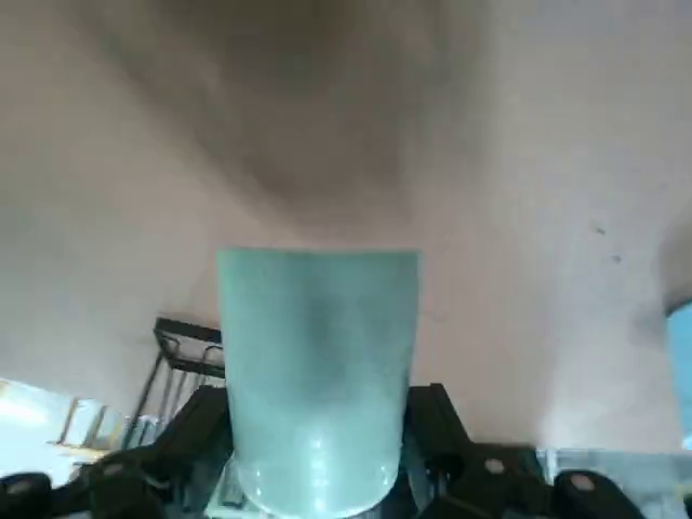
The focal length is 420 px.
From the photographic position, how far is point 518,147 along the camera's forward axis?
187 mm

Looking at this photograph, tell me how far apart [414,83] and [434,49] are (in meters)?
0.02

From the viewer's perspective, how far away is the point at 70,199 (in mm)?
263

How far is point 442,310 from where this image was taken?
1.071ft

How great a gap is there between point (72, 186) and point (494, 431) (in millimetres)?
622

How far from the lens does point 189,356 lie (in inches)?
18.71

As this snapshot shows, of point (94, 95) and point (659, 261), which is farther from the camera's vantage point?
point (659, 261)

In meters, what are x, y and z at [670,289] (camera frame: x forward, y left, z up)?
(0.265, -0.205, -0.016)

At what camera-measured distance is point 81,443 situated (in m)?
2.41

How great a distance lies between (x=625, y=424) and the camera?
51.8 cm

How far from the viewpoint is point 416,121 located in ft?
0.60

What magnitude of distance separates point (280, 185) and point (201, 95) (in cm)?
6.1

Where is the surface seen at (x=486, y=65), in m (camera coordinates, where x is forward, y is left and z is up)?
(0.157, -0.052, 0.075)

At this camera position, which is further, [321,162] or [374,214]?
[374,214]

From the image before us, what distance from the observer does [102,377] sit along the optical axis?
2.160ft

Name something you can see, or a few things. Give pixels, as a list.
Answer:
- green IKEA cup (319, 378)

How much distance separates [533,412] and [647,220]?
37.9cm
